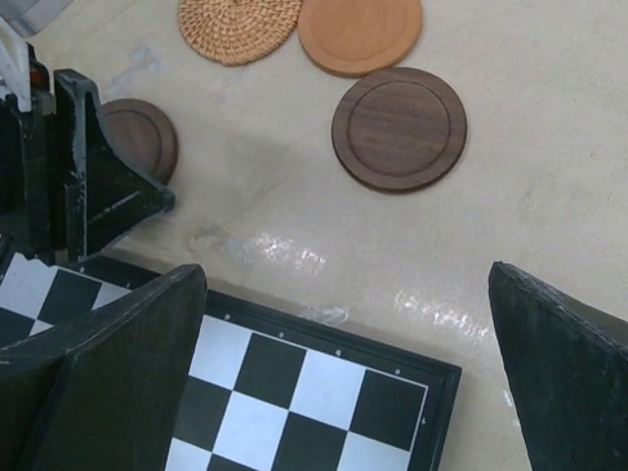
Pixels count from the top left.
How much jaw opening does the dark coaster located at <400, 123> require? 89 millimetres
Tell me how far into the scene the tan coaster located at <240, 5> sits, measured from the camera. 386 millimetres
